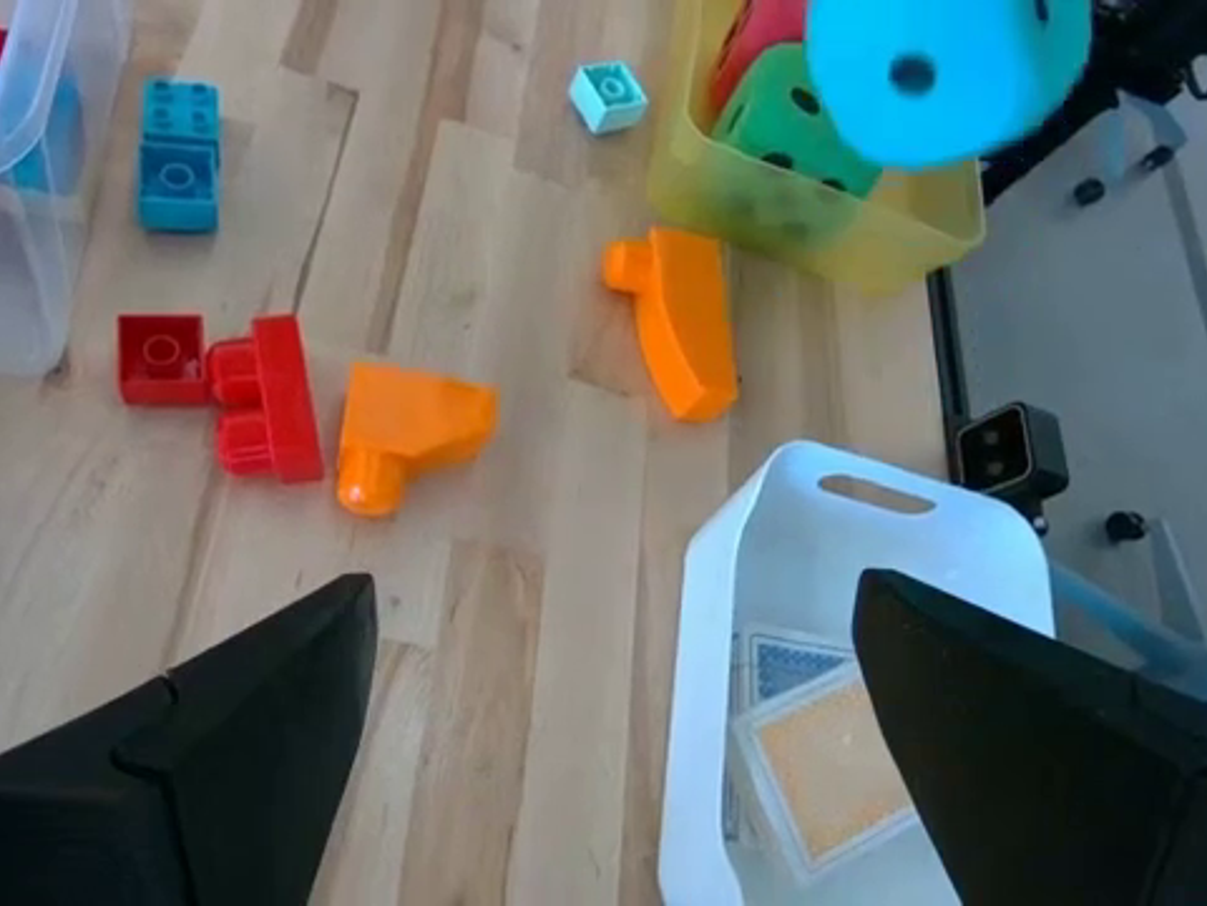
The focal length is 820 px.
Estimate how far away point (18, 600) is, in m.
0.294
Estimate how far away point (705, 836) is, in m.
0.291
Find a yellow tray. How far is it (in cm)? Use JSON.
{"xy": [878, 240], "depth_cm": 43.5}
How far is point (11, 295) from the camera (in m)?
0.314
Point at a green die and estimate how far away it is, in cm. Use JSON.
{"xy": [778, 127], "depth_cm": 41.7}
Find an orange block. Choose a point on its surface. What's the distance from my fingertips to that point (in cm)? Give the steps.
Where the fingertips would meet: at (623, 603), depth ≈ 11.0 cm
Orange block: at (667, 268), depth ≈ 41.1 cm
Forward = object depth - fingertip depth = 41.1 - 11.0 = 30.1 cm
Right of the fingertips ≈ 5.0 cm
Down from the fingertips ≈ -11.6 cm
Total distance = √(forward² + right² + down²) = √(30.1² + 5.0² + (-11.6)²) = 32.6 cm
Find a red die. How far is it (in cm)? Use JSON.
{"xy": [745, 46], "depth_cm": 44.1}
